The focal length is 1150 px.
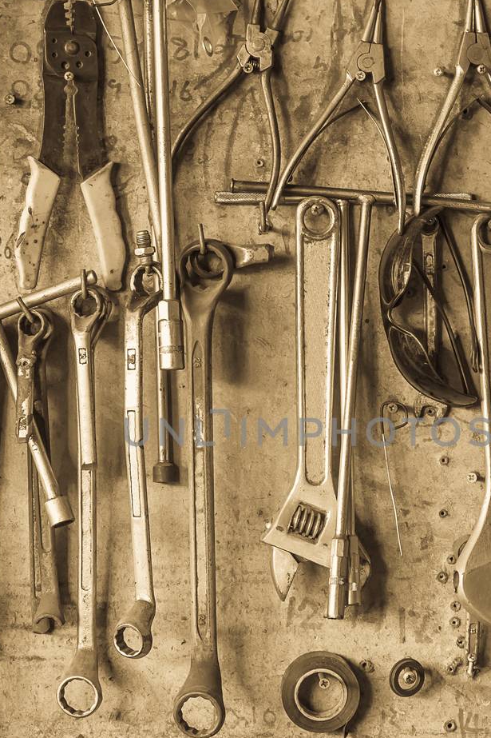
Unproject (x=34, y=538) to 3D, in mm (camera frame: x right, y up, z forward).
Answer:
(-403, -325, 2205)

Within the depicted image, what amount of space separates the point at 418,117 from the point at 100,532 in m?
1.02

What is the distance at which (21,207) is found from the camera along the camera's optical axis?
90.4 inches

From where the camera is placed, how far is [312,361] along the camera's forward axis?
218 centimetres

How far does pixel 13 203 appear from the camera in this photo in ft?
7.57

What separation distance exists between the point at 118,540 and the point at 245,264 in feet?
1.93

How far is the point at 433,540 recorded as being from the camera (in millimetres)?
2171

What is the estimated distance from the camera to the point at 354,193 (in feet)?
7.23

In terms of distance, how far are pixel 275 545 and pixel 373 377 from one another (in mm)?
382

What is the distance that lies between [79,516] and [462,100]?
1090mm

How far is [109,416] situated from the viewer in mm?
2253

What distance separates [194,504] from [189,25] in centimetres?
93

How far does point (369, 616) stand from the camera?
2.16 meters

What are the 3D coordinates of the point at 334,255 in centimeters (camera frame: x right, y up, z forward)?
(17, 21, 217)

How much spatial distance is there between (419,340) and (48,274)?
0.74 meters

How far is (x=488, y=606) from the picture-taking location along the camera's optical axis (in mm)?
2073

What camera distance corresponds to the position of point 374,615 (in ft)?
7.09

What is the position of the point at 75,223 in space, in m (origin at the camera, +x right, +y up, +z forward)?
(-0.33, 0.29, 2.30)
